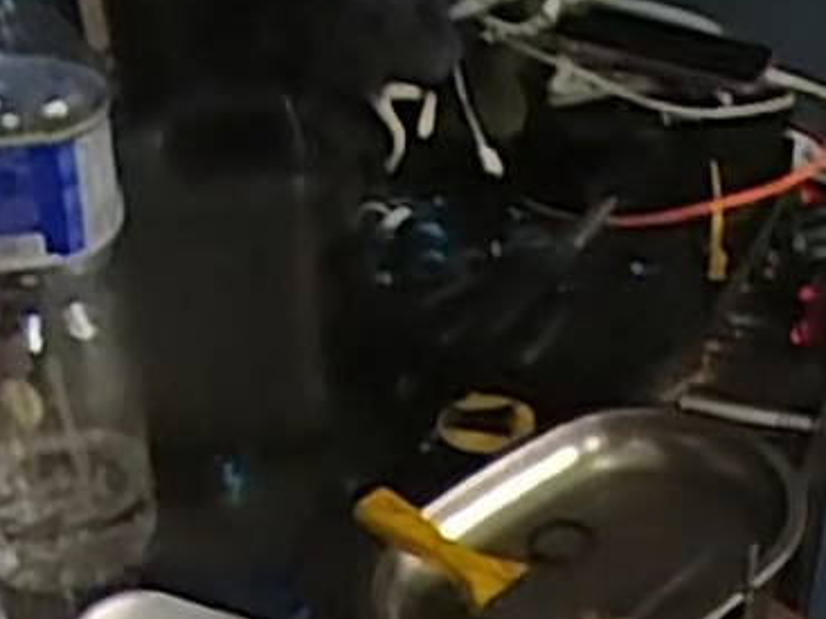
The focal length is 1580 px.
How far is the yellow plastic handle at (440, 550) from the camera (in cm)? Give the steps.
Edges: (354, 503), (508, 588)
Physical size ≈ 8.4 cm
Size in the image = √((508 − 354)² + (588 − 503)²) = 176 px
Distance from the camera = focal length × physical size ÷ size in the image = 1580 × 8.4 ÷ 176 = 75.4 cm
